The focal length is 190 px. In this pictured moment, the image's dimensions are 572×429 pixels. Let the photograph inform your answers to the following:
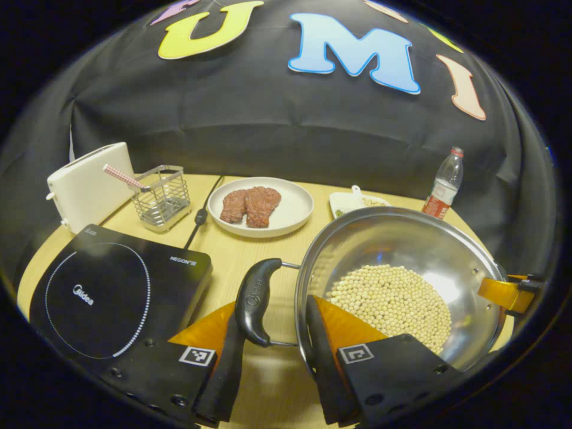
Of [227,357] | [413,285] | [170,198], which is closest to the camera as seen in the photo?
[227,357]

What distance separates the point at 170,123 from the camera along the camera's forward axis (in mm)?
417

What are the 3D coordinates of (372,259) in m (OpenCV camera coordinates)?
(0.117, 0.068, 0.232)

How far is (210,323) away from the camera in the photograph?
0.306 feet

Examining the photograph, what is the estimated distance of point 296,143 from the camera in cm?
45.0

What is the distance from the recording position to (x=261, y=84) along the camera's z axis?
0.363 m

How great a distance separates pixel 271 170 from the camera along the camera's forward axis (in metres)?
0.501

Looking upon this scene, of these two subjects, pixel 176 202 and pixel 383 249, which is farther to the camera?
pixel 176 202

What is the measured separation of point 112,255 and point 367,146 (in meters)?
0.577

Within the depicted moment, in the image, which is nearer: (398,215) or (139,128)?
(398,215)

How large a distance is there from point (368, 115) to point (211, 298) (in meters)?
0.536

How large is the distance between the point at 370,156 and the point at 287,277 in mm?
402

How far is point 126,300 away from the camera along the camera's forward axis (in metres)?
0.126

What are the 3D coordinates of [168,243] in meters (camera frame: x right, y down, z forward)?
(-0.209, 0.058, 0.289)

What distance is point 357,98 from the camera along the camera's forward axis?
365 mm

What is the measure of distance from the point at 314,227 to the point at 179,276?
253mm

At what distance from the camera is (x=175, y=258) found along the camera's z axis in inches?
7.55

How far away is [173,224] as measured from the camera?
32.7cm

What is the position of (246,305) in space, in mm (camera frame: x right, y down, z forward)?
(-25, 66, 107)

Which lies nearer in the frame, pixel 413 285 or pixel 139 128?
pixel 413 285

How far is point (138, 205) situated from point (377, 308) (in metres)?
0.427

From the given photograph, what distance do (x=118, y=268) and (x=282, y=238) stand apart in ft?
0.850

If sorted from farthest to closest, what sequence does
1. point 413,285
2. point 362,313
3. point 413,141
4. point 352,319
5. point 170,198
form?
point 413,141, point 170,198, point 413,285, point 362,313, point 352,319
